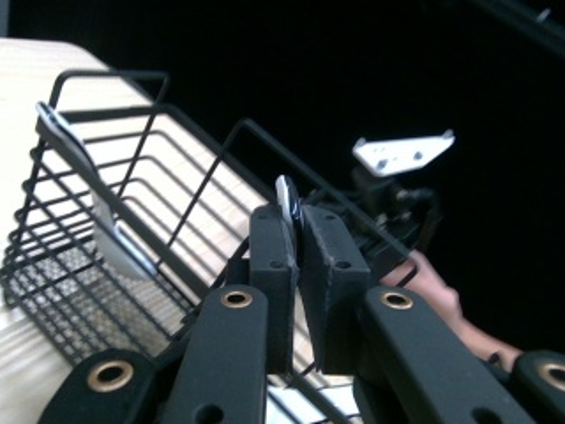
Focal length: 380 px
How far from the camera would you say point column 128, row 191 is? (Unit: millimetres)

Around 335 millimetres

Out of point column 348, row 119 and point column 562, row 75, which is closer in?

Point column 562, row 75

Distance of point column 143, row 27 from the lens? (Unit: millimetres)

Around 1360 millimetres

How far off is point column 163, row 32 from whoever took this picture? (Unit: millimetres)

Around 1333 millimetres

How far is point column 484, row 170 from me, looking through this camera? (Unit: millimetres)

Around 1060 millimetres

Tell me if point column 535, row 221 is nearer to the camera than 600 millimetres. True or false?

False

What's the distance between point column 484, row 170 and point column 128, row 191? (Unit: millimetres)

Around 998 millimetres

